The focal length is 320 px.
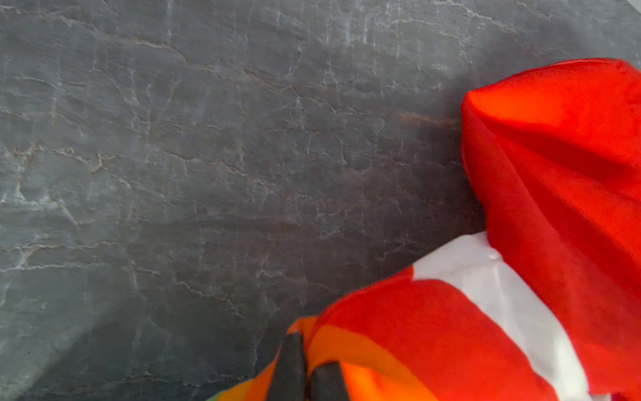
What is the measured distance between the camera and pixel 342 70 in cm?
21.1

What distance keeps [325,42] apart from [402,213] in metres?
0.124

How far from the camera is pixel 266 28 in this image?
7.50 inches

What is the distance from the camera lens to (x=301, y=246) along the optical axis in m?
0.212

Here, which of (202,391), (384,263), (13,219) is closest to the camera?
(13,219)

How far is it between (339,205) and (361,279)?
0.052m

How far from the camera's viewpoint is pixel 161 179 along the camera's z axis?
17.8 centimetres

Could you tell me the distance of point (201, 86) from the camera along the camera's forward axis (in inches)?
7.10

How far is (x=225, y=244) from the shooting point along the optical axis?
194 millimetres

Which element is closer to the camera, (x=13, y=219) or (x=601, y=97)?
(x=13, y=219)

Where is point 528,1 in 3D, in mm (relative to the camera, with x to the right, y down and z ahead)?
(173, -156, 264)

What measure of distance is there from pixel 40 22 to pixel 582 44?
1.338ft

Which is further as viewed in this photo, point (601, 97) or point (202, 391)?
point (601, 97)

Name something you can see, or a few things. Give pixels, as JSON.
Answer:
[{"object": "jacket", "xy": [430, 358]}]

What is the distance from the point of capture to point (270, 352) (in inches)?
8.34

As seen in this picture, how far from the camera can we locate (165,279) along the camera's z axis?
0.604 feet

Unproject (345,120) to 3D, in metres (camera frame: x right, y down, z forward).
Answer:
(0.017, -0.052, 0.215)

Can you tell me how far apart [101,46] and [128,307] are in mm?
135
